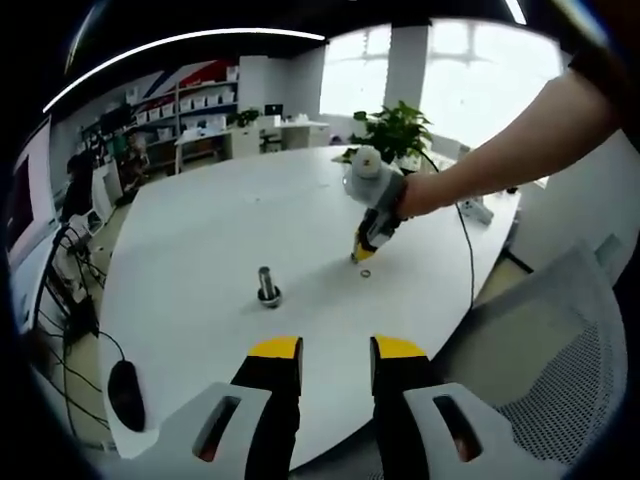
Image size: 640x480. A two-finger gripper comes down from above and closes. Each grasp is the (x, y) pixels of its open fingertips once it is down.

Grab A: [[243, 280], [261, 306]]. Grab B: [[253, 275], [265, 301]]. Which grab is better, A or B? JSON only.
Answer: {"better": "B", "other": "misses"}

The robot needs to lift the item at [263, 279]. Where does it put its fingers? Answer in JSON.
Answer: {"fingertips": [[250, 282], [282, 291]]}

